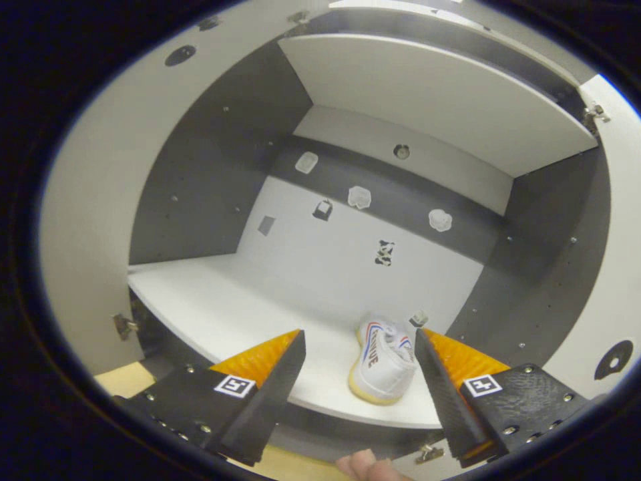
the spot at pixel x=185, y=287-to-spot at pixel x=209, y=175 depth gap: 1.7 inches
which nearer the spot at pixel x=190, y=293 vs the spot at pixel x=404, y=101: The spot at pixel x=190, y=293
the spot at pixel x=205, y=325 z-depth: 8.0 inches
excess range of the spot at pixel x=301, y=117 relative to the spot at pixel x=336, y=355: 6.8 inches
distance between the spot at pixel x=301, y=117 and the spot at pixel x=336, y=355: 20.2 inches
